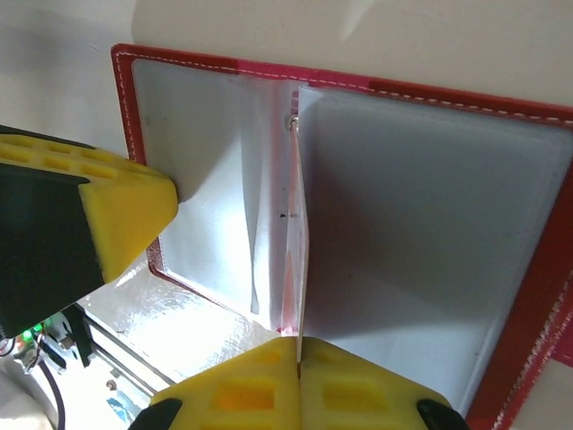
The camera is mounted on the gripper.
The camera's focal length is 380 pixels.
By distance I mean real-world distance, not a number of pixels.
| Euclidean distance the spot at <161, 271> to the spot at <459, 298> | 140 mm |
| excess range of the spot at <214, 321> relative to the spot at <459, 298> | 88 mm |
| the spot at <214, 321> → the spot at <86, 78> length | 124 mm |
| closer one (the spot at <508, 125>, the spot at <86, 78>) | the spot at <508, 125> |
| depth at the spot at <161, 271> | 189 mm |
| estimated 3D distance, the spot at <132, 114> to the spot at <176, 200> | 37 mm |
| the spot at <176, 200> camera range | 150 mm |
